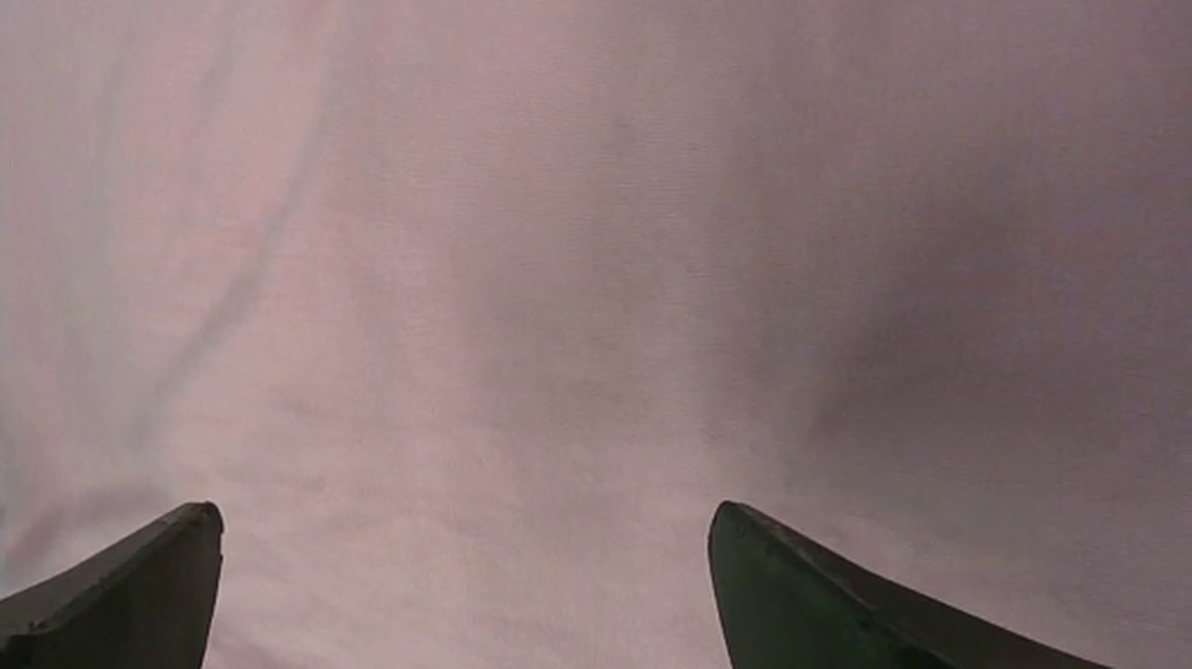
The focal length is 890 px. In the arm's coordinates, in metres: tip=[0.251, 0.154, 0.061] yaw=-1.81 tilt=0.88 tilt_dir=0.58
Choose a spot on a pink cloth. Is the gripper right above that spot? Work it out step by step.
Pink cloth: at (472, 217)
Going straight down, the gripper lands at: (623, 444)
Offset right in the image ≈ -0.039 m
Offset up in the image ≈ 0.044 m
Image right, in the arm's axes = (cos(yaw), sin(yaw)) = (cos(-1.81), sin(-1.81)) = (-0.237, -0.972)
Image up, in the arm's axes = (-sin(yaw), cos(yaw)) = (0.972, -0.237)
Move = offset right * image right + offset up * image up = -0.039 * (-0.237, -0.972) + 0.044 * (0.972, -0.237) = (0.052, 0.027) m
Goal = tip + move = (0.251, 0.154) + (0.052, 0.027) = (0.303, 0.181) m
Distance to move = sqrt(0.052^2 + 0.027^2) = 0.059 m
Lined up (within 0.02 m)? 0.059 >= 0.02, so no
